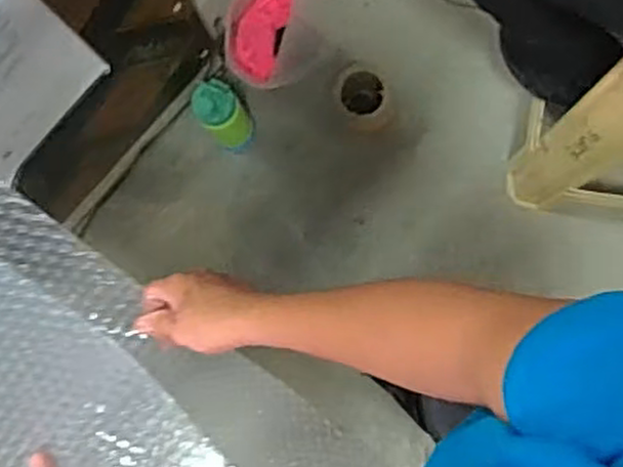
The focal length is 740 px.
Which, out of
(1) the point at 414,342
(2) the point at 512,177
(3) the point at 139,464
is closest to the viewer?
(1) the point at 414,342

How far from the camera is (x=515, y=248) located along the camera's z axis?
1281 millimetres

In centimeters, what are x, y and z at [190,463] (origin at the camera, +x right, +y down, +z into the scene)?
(-9.9, 18.7, 59.7)

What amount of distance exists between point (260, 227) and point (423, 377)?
982mm

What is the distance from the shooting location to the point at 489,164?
1307 millimetres

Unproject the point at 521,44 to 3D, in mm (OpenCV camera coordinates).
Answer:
(320, -289, 1125)

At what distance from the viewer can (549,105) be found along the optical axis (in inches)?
45.68

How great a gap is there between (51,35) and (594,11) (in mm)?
568

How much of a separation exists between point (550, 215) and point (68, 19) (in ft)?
2.715

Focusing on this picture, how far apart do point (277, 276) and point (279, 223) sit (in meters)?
0.098

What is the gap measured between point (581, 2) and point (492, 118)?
588 mm

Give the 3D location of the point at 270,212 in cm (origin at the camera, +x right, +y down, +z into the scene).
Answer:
(-7.7, -3.9, 136.9)

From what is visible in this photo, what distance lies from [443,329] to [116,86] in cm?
74.9

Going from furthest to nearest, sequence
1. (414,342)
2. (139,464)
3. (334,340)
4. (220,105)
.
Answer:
(220,105)
(139,464)
(334,340)
(414,342)

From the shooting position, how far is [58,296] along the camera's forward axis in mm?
587

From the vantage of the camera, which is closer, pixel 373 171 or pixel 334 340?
pixel 334 340

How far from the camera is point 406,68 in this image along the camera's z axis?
4.431 ft

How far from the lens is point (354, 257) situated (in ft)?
4.500

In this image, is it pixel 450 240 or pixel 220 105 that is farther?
pixel 450 240

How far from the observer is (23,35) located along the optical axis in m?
0.754

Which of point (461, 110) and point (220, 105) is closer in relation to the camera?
point (220, 105)

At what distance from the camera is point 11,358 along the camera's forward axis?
58.8 centimetres

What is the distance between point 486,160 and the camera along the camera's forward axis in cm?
130.9
